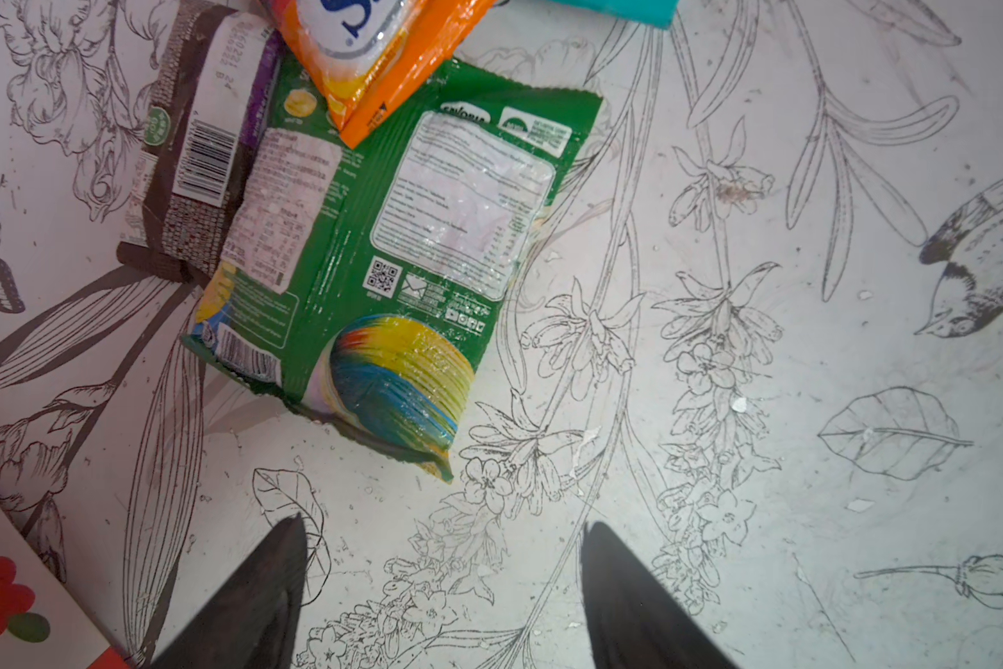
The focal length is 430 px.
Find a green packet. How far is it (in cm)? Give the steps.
Pixel: (347, 313)
Opposite edges: (248, 178), (508, 282)
Size in the image = √((508 - 248)² + (282 - 178)²) = 280 px
Physical size ≈ 11.8 cm
Depth = focal length · physical size / size in the image = 430 · 11.8 / 280 = 18.1 cm
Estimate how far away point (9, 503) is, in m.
0.23
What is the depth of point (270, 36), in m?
0.19
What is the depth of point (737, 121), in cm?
17.2
